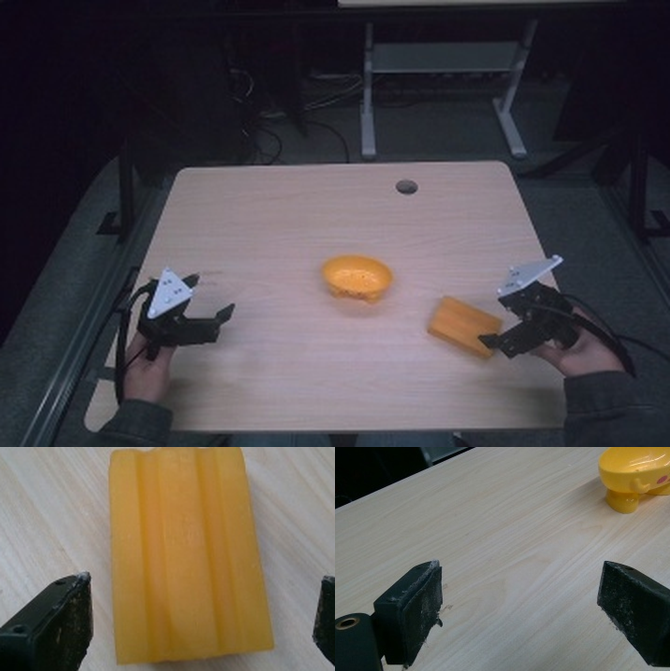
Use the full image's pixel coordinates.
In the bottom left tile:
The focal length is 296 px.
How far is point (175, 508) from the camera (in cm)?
14.5
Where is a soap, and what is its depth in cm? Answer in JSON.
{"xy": [186, 550], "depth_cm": 14.0}
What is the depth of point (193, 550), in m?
0.140
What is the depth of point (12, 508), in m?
0.174
